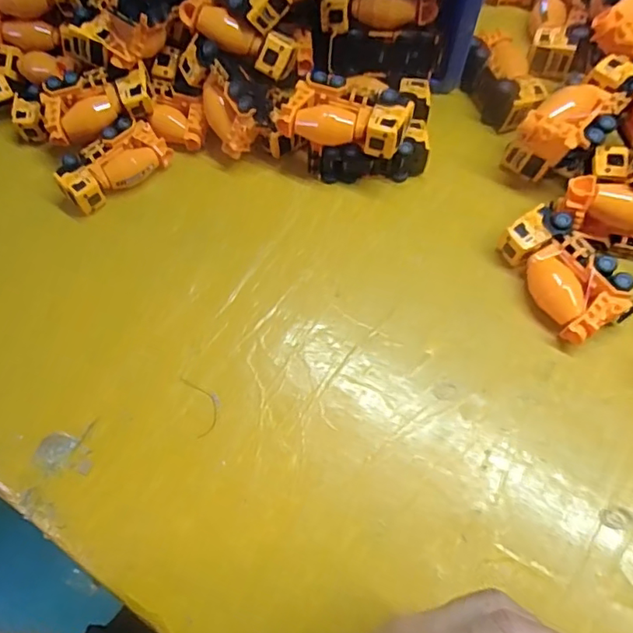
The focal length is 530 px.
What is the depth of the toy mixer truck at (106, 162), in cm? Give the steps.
Opposite edges: (65, 194), (159, 136)
Physical size ≈ 10.7 cm
Size in the image = sqrt((159 - 65)^2 + (194 - 136)^2) = 110 px
Distance from the camera = focal length * physical size / size in the image = 530 * 10.7 / 110 = 51.6 cm
